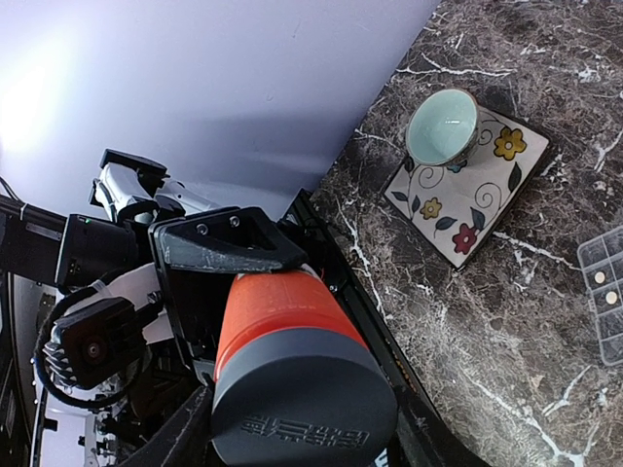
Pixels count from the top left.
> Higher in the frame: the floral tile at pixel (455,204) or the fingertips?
the floral tile at pixel (455,204)
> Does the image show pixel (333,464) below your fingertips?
yes
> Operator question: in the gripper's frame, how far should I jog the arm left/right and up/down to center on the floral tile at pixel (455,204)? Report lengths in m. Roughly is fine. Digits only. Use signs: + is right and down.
(0.21, 0.06)
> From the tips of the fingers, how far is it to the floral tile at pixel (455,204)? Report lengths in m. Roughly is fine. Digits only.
0.40
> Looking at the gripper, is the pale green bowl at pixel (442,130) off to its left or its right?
right
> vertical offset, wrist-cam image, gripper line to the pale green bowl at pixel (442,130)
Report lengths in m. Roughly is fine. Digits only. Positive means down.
-0.03
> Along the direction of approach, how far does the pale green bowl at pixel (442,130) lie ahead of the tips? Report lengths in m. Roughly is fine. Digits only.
0.39
